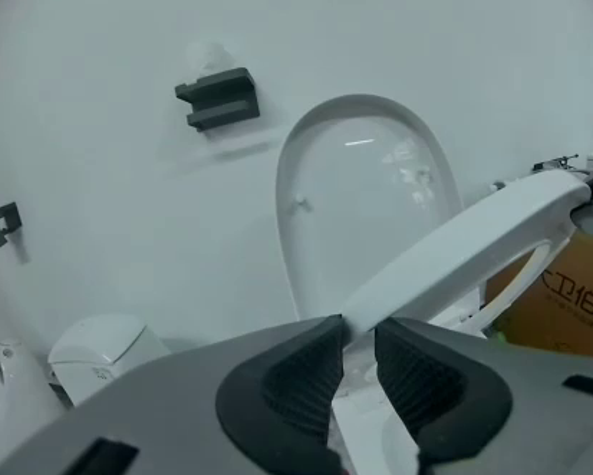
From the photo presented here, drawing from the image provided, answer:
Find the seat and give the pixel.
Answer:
[475, 244]

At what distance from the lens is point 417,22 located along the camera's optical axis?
376mm

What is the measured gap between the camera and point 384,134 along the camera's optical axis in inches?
14.21

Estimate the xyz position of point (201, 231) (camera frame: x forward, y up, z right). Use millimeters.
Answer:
(631, 13, -273)

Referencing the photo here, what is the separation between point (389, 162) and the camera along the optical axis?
14.62 inches

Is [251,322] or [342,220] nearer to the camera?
[342,220]

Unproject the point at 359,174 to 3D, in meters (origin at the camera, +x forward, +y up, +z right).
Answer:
(0.378, 0.118, 0.114)

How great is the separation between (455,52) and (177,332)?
52.79 inches

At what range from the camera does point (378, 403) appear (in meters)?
0.339

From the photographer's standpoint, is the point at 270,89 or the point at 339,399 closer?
the point at 339,399

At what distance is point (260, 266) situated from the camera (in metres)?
0.666

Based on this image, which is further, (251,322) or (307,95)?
(251,322)

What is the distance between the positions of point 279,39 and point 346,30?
0.180 m

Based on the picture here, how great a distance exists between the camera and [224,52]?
1.387ft

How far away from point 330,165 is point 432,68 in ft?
1.578

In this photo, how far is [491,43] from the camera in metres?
0.354

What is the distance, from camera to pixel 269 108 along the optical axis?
0.506 metres
